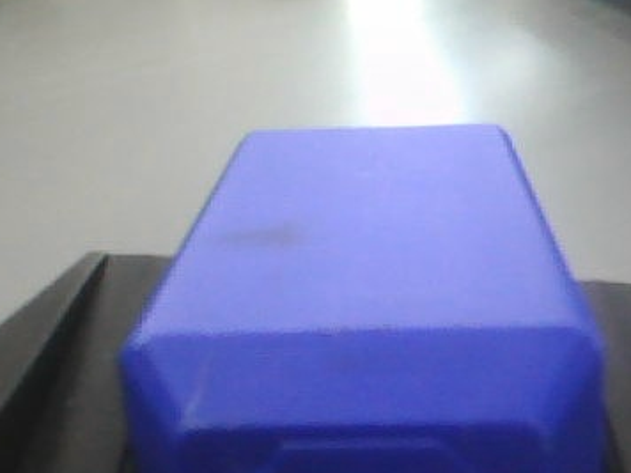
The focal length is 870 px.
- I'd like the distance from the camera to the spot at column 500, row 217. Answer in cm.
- Maybe 9.5 cm.
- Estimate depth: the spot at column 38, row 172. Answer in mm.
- Depth: 2310 mm.
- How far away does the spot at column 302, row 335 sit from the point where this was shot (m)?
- That's 0.080 m.
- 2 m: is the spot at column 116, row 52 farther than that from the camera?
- Yes.
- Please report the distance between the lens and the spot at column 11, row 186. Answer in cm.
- I'd estimate 226.2 cm.
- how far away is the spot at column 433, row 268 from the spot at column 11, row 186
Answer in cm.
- They're about 231.5 cm apart.
